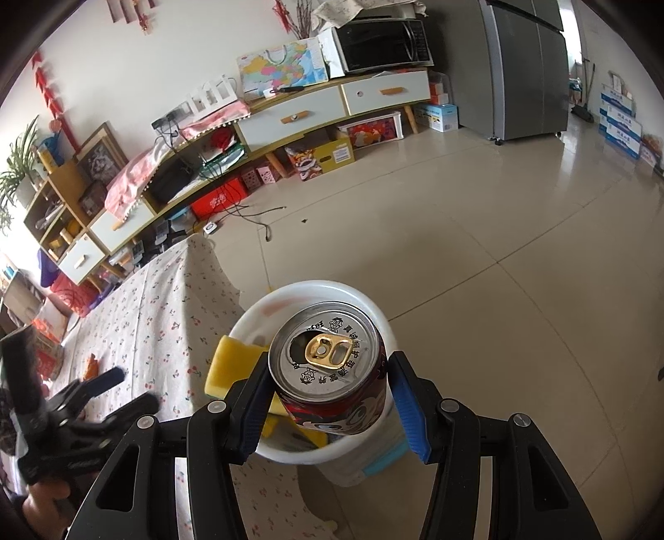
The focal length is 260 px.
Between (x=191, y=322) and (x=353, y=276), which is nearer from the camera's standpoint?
(x=191, y=322)

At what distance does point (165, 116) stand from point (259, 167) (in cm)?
60.2

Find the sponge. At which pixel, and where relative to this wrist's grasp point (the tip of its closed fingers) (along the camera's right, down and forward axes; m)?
(228, 366), offset (-0.084, 0.022, 0.056)

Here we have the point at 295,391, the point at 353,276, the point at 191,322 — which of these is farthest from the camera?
the point at 353,276

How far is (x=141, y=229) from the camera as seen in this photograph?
97.4 cm

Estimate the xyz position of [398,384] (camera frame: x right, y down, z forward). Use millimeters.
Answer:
(26, 37, 97)

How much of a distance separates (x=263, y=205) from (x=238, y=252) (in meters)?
0.28

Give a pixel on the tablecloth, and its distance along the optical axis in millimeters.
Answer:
[162,316], 314 millimeters

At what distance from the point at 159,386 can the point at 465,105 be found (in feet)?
5.22

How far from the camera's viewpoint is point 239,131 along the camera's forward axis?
87.5 centimetres

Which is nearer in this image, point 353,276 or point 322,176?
point 353,276

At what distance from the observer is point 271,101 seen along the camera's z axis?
2.696 ft

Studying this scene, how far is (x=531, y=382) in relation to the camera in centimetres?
38.6

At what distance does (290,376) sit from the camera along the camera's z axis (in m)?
0.10

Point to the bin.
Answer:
(378, 316)

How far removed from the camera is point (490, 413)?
1.268ft

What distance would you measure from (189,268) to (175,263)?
44 millimetres

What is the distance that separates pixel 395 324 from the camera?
56.0 centimetres

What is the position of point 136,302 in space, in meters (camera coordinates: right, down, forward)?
(-0.344, 0.017, 0.350)

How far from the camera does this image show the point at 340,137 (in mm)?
1065
